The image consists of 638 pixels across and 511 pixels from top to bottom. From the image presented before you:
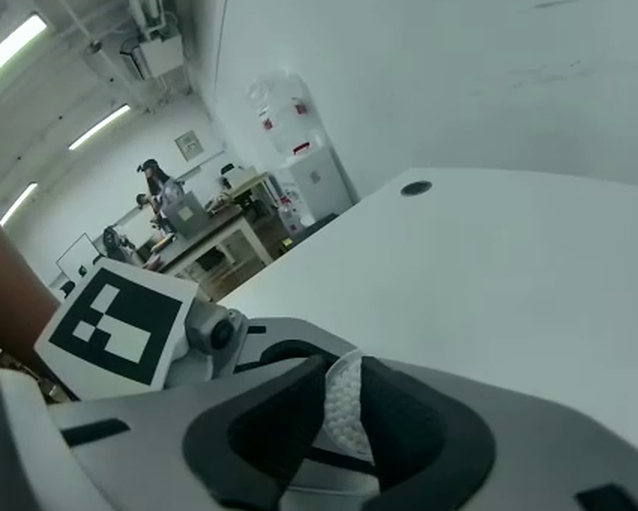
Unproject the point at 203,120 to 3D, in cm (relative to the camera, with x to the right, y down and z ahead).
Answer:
(-267.3, -298.6, 444.4)

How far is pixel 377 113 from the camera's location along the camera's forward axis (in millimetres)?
793

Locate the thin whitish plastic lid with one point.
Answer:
(343,412)

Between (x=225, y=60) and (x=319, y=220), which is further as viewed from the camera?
(x=225, y=60)

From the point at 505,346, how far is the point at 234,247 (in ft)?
10.792

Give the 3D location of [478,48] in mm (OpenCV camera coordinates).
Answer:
(376, -506, 351)

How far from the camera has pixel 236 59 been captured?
1529 mm

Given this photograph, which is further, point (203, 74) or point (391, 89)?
point (203, 74)

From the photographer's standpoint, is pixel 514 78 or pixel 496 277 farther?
pixel 514 78

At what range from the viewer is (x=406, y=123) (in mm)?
713

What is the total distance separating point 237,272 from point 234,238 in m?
0.656

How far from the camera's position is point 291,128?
1179 millimetres

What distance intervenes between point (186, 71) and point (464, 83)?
497.9cm

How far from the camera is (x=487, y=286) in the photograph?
20.9cm

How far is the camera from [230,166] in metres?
4.533

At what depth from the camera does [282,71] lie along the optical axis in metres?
1.133

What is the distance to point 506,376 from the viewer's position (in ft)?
0.455

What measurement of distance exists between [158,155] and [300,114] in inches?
188.35
